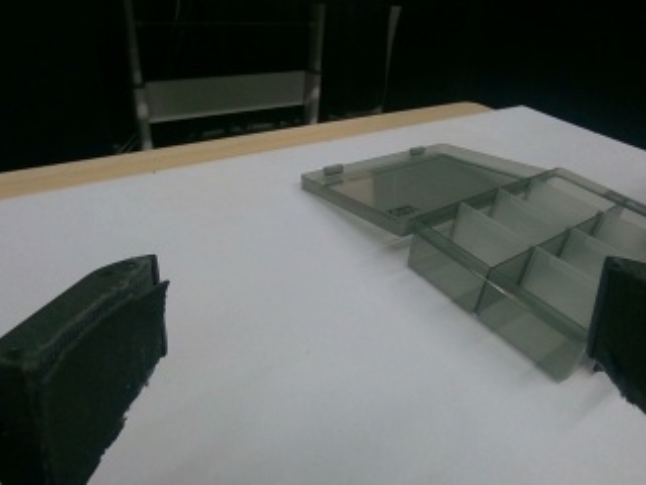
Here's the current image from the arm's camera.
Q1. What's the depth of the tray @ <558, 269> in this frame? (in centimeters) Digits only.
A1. 26.8

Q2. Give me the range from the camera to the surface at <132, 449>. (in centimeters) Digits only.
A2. 18.9

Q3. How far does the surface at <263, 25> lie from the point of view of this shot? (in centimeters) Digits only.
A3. 178.7

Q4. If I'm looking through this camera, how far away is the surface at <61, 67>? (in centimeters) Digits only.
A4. 119.7

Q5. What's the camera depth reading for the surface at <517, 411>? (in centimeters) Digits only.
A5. 22.2

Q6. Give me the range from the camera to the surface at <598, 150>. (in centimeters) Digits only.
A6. 55.9

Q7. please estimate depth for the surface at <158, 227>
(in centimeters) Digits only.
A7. 32.9

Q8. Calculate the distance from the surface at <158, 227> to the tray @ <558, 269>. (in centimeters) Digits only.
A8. 27.8

